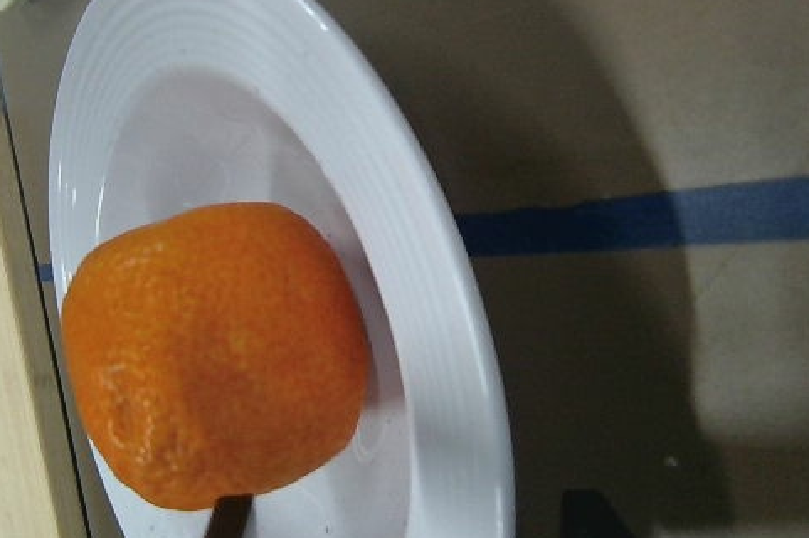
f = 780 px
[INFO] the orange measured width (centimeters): 6.7
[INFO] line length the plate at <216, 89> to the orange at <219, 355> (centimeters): 7.5
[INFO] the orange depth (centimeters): 16.0
